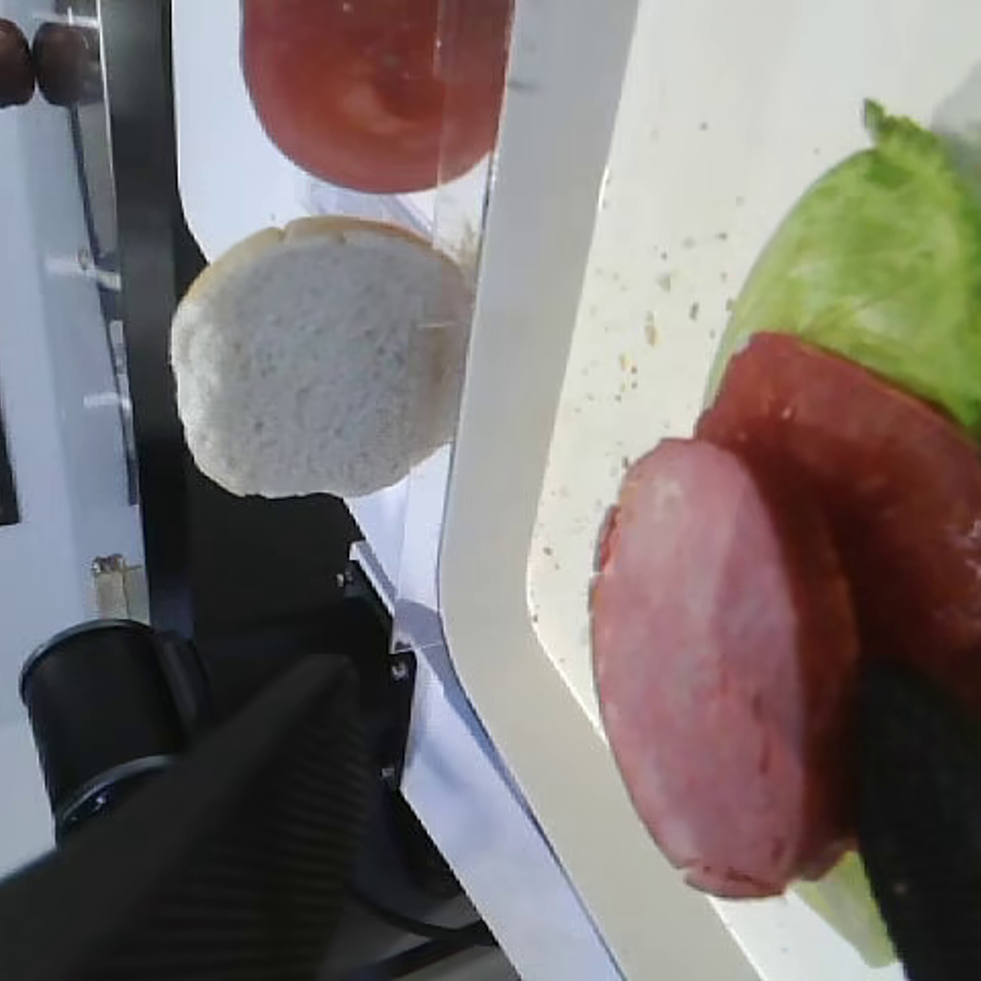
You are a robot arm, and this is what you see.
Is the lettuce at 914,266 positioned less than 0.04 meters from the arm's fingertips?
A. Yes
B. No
B.
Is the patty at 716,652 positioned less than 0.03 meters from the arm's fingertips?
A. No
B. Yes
B.
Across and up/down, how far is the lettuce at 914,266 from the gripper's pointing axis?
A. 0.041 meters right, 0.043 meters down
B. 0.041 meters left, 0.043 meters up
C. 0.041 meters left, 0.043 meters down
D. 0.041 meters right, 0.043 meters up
D.
